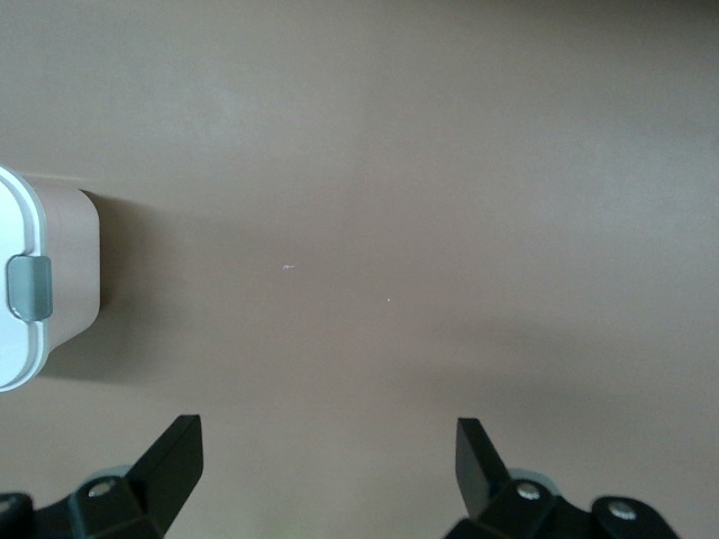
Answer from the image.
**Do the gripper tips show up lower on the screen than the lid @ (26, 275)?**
yes

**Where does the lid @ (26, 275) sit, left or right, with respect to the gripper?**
left

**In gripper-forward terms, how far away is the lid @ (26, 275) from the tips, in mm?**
262

